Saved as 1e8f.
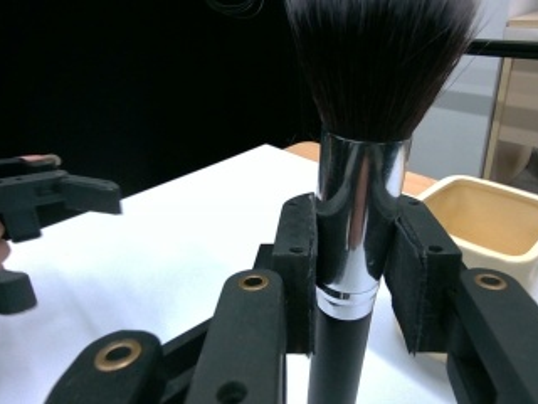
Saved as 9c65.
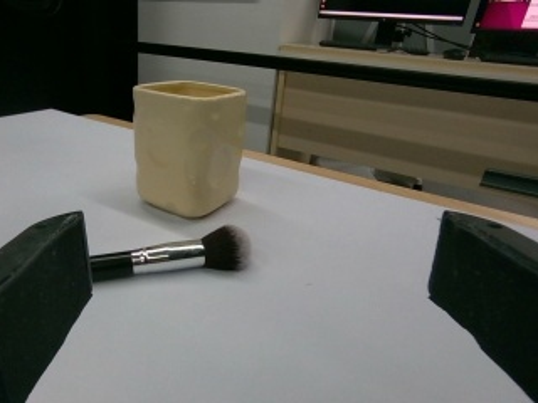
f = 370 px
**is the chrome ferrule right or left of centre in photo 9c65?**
Left.

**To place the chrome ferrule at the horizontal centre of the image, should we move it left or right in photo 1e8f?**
Left.

